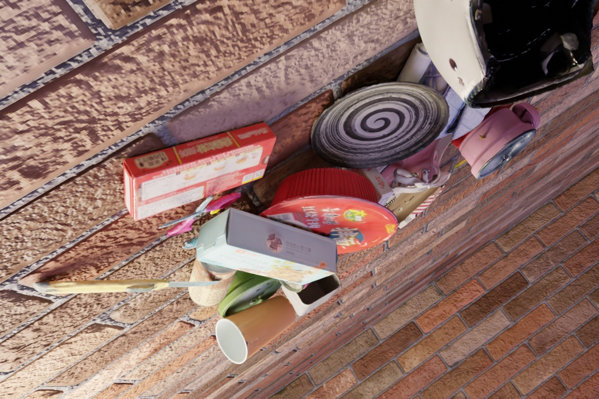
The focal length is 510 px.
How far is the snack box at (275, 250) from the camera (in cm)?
66.5
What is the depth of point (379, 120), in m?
0.635
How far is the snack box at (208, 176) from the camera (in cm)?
52.8
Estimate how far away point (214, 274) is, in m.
0.698
